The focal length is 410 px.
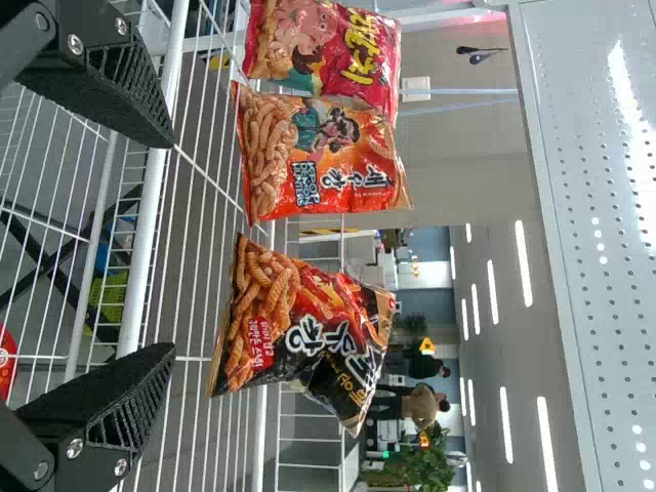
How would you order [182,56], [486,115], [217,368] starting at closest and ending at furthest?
[217,368]
[182,56]
[486,115]

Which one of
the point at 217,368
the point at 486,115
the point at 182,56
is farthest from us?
the point at 486,115

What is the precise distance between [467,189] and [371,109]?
144.5 centimetres

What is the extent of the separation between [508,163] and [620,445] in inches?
55.55

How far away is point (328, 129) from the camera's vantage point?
1.562 ft

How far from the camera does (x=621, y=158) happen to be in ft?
1.612

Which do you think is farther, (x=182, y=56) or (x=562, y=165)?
(x=182, y=56)

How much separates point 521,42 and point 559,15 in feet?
0.223

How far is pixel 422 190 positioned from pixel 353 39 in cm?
139.5

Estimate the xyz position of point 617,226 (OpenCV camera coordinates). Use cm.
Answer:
(33.5, -2.1, 47.1)

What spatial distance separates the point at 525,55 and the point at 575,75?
7.0 centimetres

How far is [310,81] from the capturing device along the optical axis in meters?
0.514

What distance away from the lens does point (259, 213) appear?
0.460m

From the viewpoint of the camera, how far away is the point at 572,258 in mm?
467

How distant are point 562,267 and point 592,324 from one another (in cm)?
7.0

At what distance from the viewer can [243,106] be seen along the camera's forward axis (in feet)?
1.521

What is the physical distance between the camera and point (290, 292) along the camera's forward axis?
1.309 ft

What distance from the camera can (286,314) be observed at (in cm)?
39.1

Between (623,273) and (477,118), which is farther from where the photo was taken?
(477,118)

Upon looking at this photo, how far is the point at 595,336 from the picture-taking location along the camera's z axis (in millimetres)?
439

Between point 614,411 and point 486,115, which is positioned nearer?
point 614,411

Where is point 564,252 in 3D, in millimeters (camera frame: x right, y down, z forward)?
(272, 11, 471)

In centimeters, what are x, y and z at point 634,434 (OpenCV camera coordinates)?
(30.8, 19.5, 40.8)
